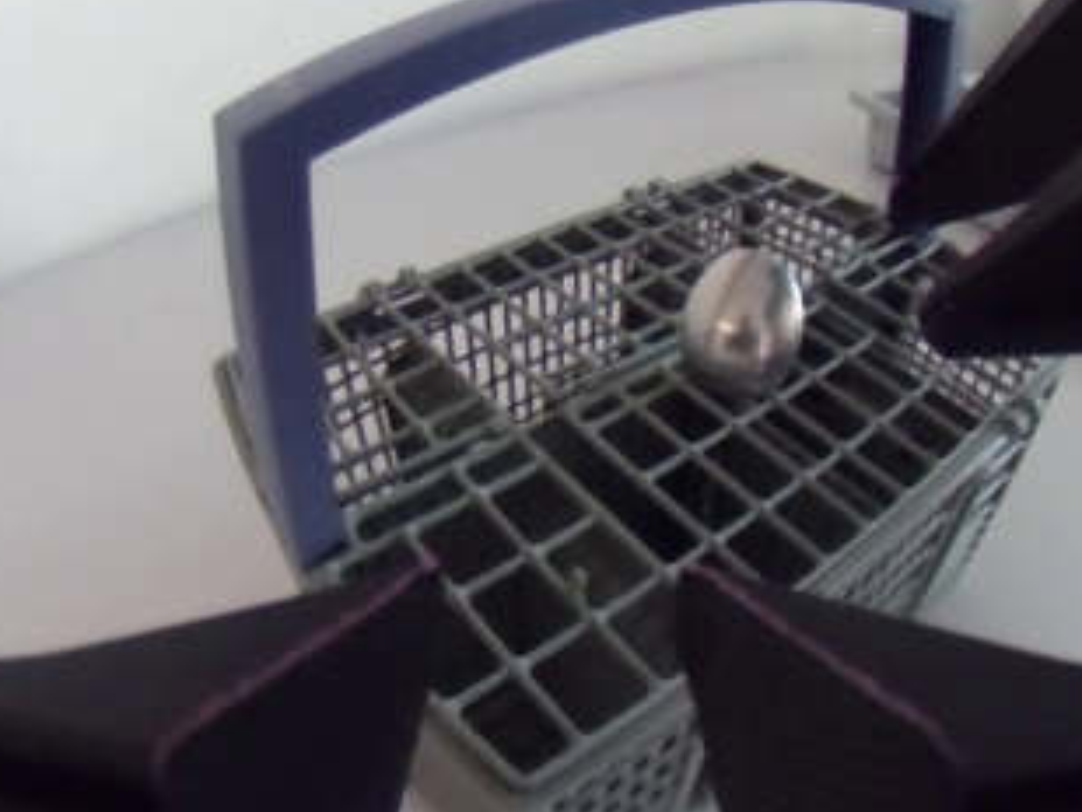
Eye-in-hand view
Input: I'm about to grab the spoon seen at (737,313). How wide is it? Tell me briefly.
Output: Measured across, the spoon seen at (737,313) comes to 2.9 centimeters.
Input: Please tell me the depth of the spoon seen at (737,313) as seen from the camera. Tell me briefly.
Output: From the viewpoint of this photo, the spoon seen at (737,313) is 18.1 centimeters away.
